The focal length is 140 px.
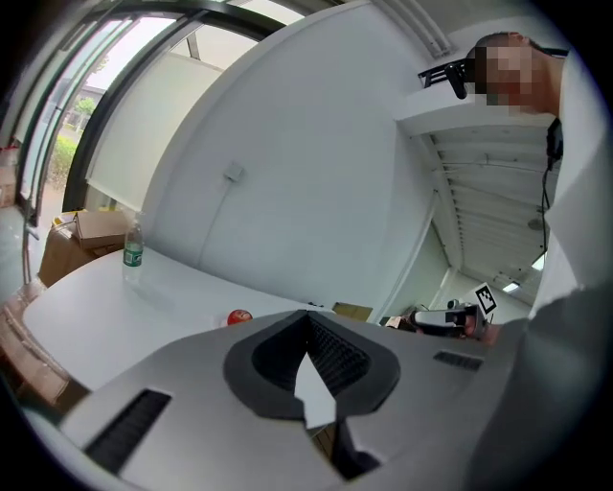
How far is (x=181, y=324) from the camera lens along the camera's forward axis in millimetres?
295

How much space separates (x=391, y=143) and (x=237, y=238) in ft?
4.582

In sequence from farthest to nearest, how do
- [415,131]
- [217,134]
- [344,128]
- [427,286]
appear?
[427,286] > [415,131] > [344,128] > [217,134]

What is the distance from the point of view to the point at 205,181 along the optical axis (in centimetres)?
57.0

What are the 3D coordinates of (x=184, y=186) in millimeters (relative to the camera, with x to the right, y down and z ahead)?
(-572, -271, 531)

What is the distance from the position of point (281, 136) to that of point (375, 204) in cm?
84.1

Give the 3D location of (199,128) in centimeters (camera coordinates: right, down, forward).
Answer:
(-50.5, -55.0, 47.7)

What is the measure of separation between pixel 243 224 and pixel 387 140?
1.281 m

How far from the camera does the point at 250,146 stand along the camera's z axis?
0.610 metres

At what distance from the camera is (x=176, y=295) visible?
36.9cm

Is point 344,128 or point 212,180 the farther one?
point 344,128

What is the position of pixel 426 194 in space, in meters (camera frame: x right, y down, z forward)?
(1.500, -0.629, 1.451)

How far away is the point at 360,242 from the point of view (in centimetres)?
109.5

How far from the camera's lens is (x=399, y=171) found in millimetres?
1110

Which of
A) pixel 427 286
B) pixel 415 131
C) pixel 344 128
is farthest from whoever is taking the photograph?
pixel 427 286

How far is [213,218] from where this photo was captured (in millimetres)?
631

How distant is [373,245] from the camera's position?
1.173 meters

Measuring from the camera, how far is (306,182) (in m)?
0.784

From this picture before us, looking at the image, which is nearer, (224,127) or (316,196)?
(224,127)

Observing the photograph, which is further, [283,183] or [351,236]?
[351,236]

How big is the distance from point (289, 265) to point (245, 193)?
1.574 ft

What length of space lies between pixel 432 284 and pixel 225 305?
14.757 feet

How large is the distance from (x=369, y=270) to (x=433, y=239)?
2254mm
